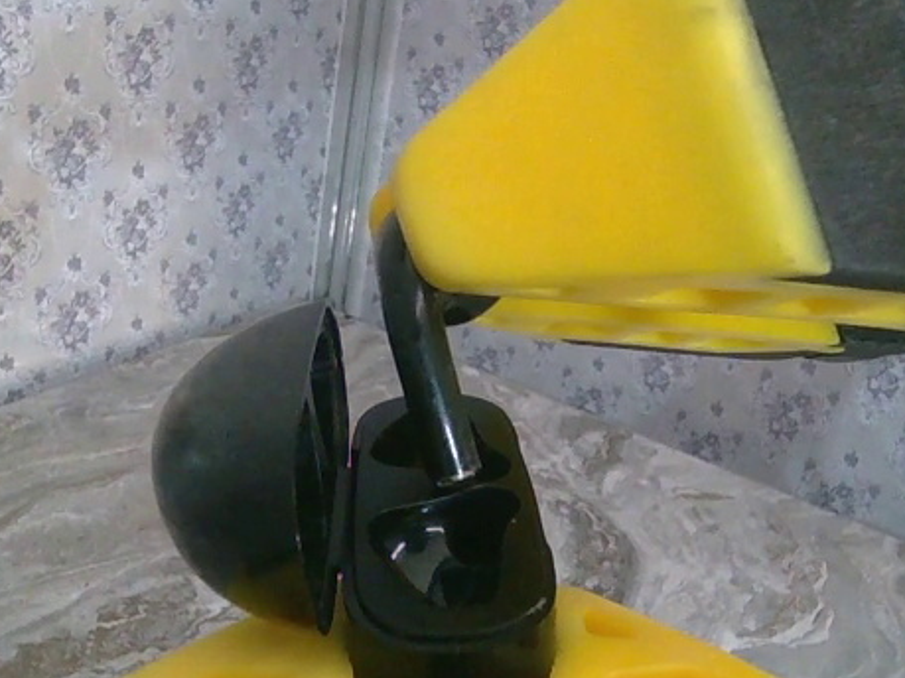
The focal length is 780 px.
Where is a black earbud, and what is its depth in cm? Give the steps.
Position in the image: (426, 367)
Endpoints: (391, 215), (454, 485)
Apparent size = sqrt((454 - 391)^2 + (485 - 215)^2) = 277 px
Actual size ≈ 3.0 cm
Depth = focal length * actual size / apparent size = 780 * 3.0 / 277 = 8.4 cm
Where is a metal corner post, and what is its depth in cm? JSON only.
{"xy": [367, 52], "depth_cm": 75.8}
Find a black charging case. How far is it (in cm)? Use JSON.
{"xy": [448, 633], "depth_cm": 6.6}
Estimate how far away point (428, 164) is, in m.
0.077
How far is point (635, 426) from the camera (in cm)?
74.4
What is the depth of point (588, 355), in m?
0.749
